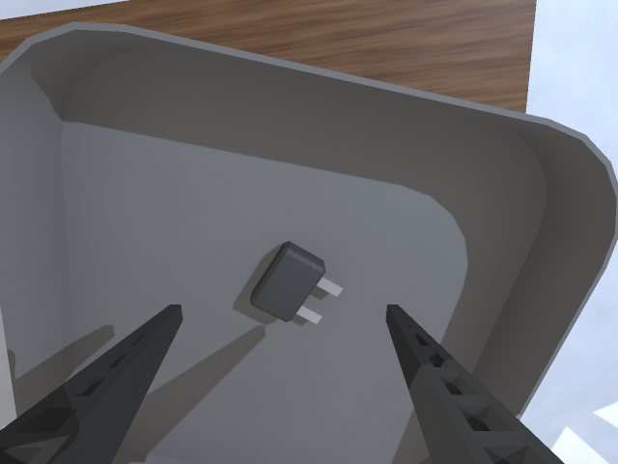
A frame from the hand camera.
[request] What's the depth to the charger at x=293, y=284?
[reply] Maybe 182 mm.
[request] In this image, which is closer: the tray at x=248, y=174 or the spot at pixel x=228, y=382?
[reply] The tray at x=248, y=174.
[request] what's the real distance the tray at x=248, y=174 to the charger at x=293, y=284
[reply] Roughly 64 mm in a straight line.
